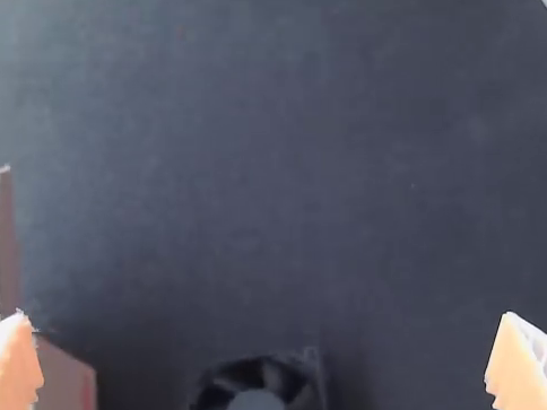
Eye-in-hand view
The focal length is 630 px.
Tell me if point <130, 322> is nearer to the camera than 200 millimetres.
No.

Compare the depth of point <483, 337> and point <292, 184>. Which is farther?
That would be point <292, 184>.

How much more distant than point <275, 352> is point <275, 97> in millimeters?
127 millimetres farther.

